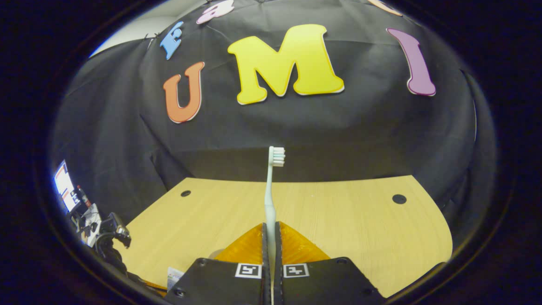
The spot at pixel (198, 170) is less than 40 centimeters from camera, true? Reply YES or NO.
NO

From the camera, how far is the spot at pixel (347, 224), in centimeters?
30.6 centimeters

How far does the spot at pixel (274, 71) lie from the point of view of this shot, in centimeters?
41.3 centimeters

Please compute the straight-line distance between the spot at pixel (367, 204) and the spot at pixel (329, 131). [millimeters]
273 millimeters

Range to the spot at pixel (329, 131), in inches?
16.7 inches

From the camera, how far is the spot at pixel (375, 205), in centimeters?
33.5 centimeters

